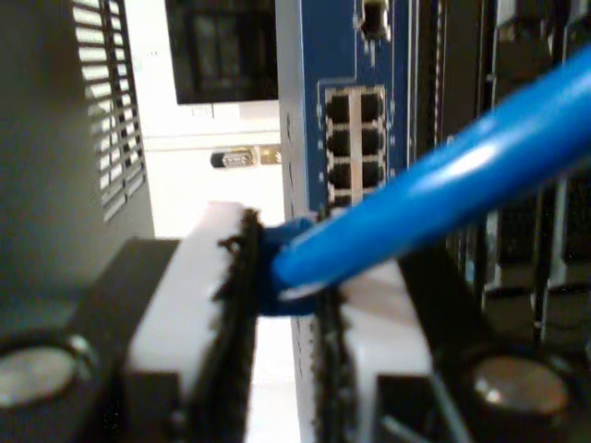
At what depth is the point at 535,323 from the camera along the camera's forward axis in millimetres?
256

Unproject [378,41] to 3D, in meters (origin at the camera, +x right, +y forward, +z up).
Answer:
(0.031, 0.229, 0.072)

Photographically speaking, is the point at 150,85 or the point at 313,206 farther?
the point at 150,85

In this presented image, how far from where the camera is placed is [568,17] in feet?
0.734

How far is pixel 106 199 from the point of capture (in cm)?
46.9

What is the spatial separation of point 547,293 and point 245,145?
99.53 inches

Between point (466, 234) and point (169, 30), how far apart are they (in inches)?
97.04

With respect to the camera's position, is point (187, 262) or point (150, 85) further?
point (150, 85)

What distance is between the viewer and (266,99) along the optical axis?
2.584 m

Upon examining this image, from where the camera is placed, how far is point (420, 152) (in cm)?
23.8

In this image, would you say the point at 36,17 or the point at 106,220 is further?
the point at 106,220

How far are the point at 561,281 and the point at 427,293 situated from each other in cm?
19.6

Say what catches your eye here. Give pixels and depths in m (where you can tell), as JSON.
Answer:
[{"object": "blue switch", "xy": [350, 138], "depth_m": 0.239}, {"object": "cable", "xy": [442, 197]}]

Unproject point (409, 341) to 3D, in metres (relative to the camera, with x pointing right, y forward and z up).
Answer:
(0.013, 0.068, -0.015)

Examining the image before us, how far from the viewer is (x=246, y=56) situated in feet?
8.197

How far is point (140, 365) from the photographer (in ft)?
0.206

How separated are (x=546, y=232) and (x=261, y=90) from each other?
7.912 ft

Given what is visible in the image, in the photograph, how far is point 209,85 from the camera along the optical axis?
8.254 ft
